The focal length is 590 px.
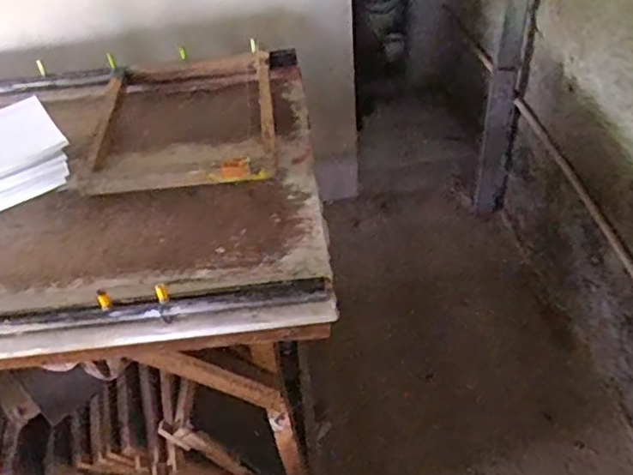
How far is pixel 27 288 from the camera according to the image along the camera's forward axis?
98.8 centimetres

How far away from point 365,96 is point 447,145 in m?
0.434

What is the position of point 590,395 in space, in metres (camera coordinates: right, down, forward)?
(0.762, 0.440, 1.646)

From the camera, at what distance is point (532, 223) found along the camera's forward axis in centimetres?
181.5

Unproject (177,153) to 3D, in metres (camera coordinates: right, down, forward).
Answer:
(-0.280, -0.171, 1.198)

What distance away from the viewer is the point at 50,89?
4.509 ft

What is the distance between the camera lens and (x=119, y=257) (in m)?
1.041

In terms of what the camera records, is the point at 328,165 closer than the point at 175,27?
No

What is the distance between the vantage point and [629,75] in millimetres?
1286

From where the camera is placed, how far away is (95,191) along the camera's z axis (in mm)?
1122

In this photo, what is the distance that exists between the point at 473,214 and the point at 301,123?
3.411 ft

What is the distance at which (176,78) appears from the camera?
145.0cm

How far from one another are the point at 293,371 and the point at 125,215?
0.702 metres

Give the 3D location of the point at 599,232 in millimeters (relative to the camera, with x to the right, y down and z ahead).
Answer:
(730, -12, 1524)

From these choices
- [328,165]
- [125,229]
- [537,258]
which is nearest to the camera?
[125,229]

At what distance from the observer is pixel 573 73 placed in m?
1.490

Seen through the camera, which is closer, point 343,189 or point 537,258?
point 537,258

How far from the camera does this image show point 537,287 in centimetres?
180.0

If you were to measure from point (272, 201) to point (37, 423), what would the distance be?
27.58 inches

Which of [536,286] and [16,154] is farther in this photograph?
[536,286]

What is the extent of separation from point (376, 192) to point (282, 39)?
24.01 inches

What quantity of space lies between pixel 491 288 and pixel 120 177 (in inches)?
49.44

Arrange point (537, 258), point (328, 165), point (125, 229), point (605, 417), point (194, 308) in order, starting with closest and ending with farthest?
point (194, 308) → point (125, 229) → point (605, 417) → point (537, 258) → point (328, 165)
